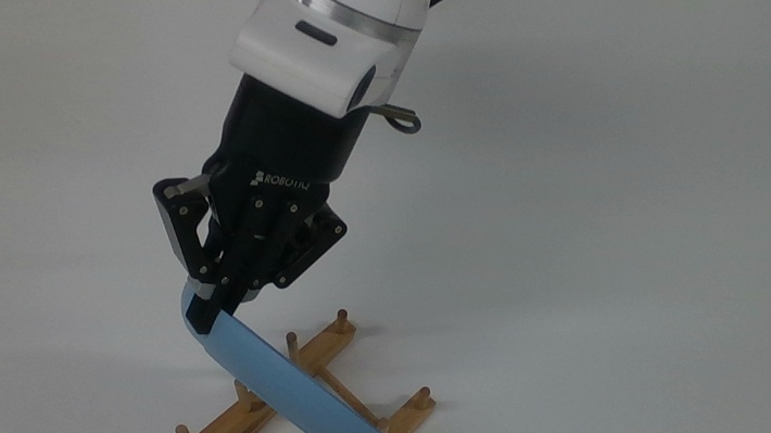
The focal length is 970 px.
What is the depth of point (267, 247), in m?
0.577
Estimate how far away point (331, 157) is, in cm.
53.8
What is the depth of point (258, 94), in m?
0.525
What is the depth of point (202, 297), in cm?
58.9
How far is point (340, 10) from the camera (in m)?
0.491
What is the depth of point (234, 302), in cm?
59.4
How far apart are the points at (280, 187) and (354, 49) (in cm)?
11.9
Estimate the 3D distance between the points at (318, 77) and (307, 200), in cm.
13.3
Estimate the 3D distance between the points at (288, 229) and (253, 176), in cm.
4.4
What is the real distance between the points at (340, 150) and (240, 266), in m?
0.098
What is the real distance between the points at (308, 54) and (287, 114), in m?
0.066
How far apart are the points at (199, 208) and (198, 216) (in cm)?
0.6
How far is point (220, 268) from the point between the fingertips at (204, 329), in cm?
5.4
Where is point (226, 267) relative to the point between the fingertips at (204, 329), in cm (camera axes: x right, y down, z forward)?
1.9, -4.0, -3.4
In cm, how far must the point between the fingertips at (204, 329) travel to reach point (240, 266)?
5.6
